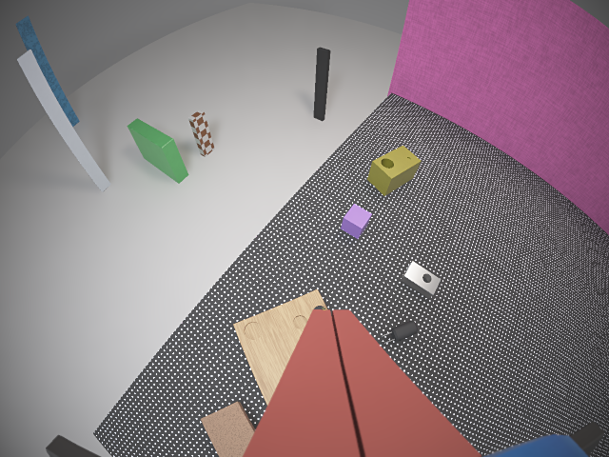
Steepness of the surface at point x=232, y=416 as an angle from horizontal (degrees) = 11 deg
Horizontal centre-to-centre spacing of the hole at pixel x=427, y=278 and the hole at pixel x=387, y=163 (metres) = 0.24 m
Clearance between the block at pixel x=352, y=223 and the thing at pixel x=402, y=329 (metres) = 0.18 m
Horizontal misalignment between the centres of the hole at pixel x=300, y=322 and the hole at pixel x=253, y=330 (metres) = 0.08 m
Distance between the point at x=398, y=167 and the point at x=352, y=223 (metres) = 0.17 m
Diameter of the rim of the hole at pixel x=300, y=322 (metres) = 0.02 m
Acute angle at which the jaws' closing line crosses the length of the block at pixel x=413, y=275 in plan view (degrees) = 35 deg
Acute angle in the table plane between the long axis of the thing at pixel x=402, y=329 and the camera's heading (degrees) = 71 deg
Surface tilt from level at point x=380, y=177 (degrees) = 90 deg
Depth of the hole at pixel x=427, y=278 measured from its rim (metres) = 0.02 m
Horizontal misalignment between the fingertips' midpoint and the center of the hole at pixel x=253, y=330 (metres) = 0.10 m
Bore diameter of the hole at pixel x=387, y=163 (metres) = 0.03 m
